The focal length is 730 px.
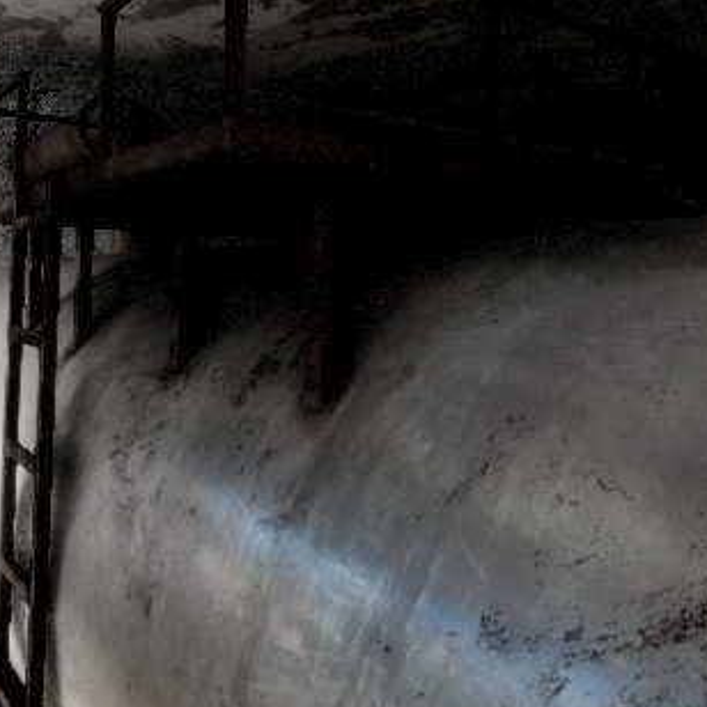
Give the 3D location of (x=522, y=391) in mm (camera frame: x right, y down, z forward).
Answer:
(447, 81, 2085)

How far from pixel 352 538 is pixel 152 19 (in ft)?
28.5

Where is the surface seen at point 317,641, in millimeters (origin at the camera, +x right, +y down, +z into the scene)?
(-109, 751, 2167)

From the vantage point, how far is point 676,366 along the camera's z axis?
6.13ft

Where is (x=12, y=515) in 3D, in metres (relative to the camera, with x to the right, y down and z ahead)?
(-1.85, 0.84, 4.04)

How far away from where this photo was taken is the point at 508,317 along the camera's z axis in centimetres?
236

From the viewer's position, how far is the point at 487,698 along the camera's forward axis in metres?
1.75

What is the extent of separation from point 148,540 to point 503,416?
1607 millimetres

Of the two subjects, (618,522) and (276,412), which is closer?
(618,522)

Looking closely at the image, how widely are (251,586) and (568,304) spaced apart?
130cm

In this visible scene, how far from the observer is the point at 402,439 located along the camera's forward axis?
2254mm

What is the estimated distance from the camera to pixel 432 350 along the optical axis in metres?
2.44

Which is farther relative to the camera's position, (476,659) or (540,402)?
(540,402)

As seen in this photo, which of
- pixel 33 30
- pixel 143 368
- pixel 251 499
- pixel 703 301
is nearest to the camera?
pixel 703 301

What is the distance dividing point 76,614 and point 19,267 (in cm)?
177

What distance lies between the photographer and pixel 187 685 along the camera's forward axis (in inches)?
102

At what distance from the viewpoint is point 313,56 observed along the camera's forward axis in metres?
10.6

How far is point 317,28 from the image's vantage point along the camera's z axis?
933cm

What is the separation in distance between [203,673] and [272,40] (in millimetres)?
9102

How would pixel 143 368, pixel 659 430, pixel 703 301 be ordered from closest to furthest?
pixel 659 430, pixel 703 301, pixel 143 368

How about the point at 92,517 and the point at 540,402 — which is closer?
the point at 540,402

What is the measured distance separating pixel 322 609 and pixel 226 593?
0.48 m

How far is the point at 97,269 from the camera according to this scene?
19.3 feet
